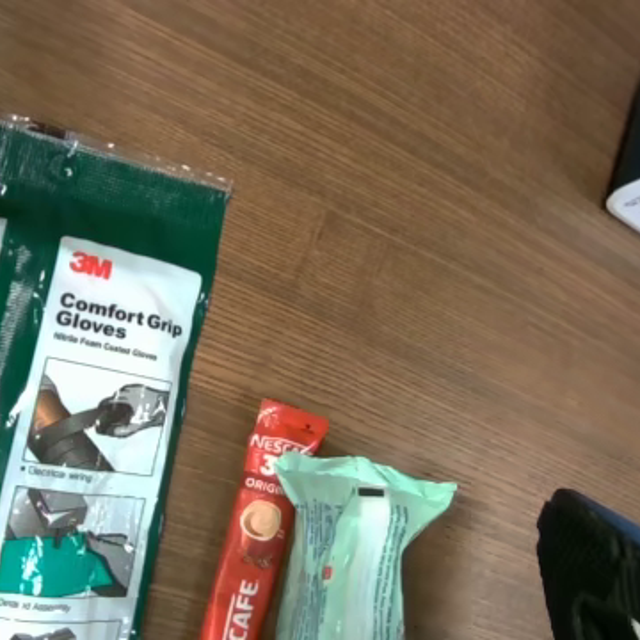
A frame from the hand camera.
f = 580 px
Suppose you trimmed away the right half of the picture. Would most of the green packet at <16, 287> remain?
Yes.
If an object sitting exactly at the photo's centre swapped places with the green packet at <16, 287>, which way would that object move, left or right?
Left.
